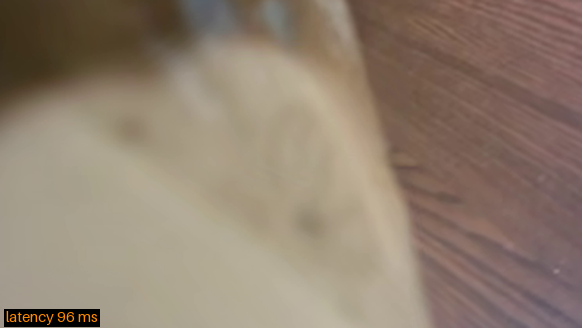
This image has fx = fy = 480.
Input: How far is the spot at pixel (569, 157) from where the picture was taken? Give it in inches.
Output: about 12.9 in
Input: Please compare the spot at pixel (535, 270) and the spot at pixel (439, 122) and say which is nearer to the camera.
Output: the spot at pixel (535, 270)
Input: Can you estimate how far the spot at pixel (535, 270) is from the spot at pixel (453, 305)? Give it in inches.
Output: about 2.6 in
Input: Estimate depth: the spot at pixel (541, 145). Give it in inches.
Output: about 13.4 in
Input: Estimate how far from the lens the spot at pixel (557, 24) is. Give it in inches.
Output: about 13.6 in
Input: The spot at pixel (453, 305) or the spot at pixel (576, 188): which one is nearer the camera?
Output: the spot at pixel (576, 188)
